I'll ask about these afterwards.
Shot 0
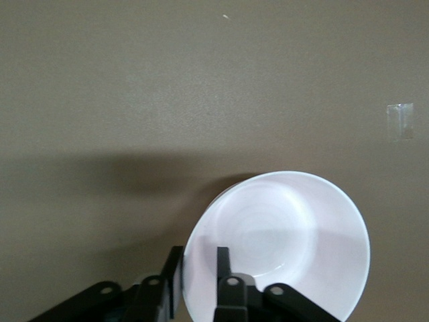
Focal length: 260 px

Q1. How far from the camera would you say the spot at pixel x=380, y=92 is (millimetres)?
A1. About 197 millimetres

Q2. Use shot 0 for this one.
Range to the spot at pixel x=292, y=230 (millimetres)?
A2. About 182 millimetres

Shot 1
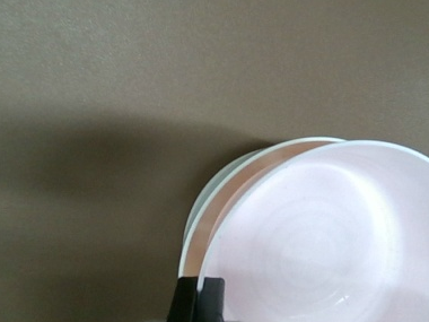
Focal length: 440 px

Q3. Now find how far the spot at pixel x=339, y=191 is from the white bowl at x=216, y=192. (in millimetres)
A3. About 62 millimetres

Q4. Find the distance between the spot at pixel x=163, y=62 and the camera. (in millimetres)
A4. About 207 millimetres

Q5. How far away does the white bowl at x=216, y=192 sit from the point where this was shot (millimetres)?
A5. About 185 millimetres

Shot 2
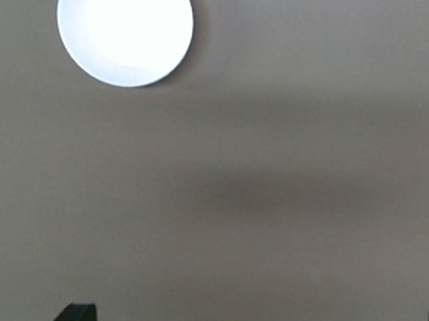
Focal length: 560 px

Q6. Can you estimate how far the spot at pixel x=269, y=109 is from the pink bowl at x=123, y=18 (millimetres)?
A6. About 165 millimetres

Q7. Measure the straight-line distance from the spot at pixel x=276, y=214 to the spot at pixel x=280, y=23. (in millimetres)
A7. About 196 millimetres

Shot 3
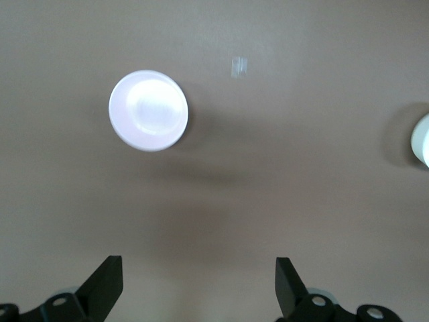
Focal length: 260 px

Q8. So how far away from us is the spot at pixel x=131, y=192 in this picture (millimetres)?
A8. About 484 millimetres

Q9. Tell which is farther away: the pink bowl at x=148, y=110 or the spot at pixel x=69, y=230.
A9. The spot at pixel x=69, y=230

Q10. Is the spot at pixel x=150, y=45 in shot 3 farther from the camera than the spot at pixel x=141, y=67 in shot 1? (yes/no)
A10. Yes

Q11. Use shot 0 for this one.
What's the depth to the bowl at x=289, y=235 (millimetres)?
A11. About 183 millimetres

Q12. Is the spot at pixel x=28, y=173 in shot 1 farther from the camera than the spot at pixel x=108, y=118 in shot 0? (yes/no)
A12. Yes

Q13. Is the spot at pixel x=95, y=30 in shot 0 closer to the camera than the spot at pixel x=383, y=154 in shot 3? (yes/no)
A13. Yes

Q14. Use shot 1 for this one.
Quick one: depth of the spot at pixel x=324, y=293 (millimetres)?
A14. About 215 millimetres

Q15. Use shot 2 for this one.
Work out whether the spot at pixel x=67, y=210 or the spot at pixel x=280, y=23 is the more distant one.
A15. The spot at pixel x=67, y=210

